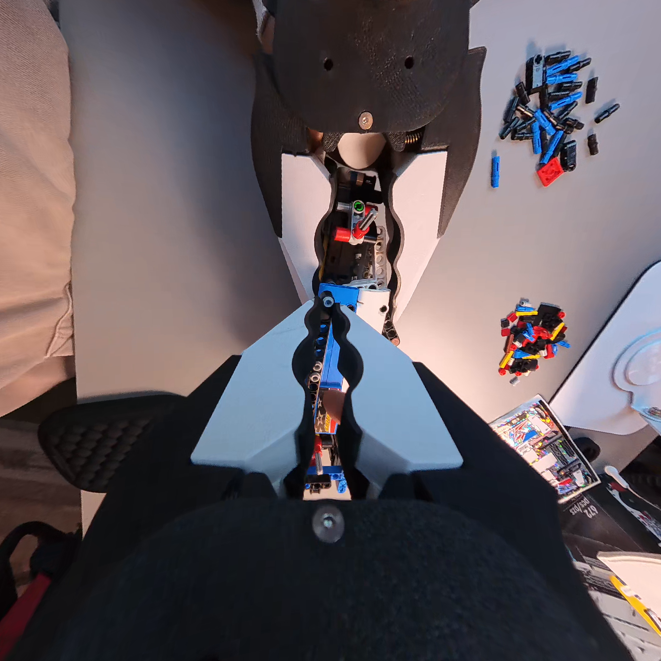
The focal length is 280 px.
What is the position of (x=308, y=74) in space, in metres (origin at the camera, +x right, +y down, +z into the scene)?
(-0.008, -0.098, 0.106)

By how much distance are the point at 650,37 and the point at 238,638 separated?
40.4 centimetres

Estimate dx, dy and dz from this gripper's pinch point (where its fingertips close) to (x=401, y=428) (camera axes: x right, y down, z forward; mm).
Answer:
(18, 40, -81)

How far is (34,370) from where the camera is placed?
0.890 ft

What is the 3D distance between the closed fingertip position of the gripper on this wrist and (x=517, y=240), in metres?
0.23

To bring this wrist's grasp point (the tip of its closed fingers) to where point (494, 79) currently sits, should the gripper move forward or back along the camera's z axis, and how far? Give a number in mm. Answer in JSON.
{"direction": "forward", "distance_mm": 61}

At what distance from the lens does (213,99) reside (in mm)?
205

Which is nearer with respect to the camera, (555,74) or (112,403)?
(555,74)

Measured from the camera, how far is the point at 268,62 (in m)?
0.11

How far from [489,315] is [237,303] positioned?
265 mm

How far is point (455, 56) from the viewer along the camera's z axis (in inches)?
4.02

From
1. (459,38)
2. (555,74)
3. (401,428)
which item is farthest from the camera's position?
(555,74)

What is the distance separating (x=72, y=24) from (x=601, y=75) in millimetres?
384

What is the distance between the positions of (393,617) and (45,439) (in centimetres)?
41.4

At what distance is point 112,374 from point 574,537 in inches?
25.56

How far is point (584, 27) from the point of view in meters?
0.20

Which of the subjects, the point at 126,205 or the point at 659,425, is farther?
the point at 659,425

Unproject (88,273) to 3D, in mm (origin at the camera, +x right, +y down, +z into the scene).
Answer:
(-217, -51, 249)

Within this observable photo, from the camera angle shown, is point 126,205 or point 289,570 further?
point 126,205

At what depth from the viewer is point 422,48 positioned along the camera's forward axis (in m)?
0.10

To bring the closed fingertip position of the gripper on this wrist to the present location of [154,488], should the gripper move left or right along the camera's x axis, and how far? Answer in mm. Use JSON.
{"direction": "left", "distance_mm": 37}

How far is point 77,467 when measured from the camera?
318mm

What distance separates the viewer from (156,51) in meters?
0.19

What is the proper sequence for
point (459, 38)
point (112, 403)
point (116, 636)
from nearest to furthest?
1. point (116, 636)
2. point (459, 38)
3. point (112, 403)

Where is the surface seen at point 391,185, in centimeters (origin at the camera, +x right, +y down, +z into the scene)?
(2.9, -6.9, 13.2)

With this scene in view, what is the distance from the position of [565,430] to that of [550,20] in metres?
0.42

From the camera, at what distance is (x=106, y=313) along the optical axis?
26.6cm
